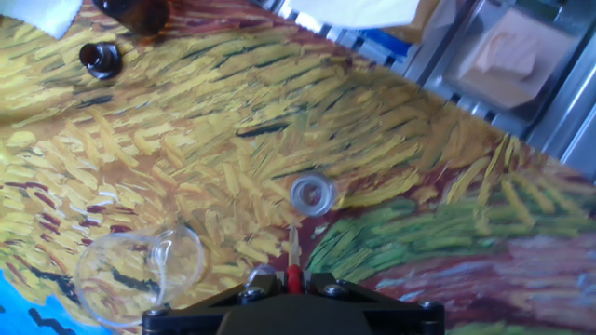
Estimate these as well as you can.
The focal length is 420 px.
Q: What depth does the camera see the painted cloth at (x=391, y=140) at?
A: Approximately 17.9 inches.
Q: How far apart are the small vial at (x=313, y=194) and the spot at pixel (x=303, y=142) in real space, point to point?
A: Approximately 3.4 inches.
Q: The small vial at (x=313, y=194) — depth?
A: Approximately 15.7 inches.
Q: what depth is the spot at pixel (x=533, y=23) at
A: Approximately 14.1 inches.
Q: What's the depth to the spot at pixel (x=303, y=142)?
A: Approximately 18.4 inches.
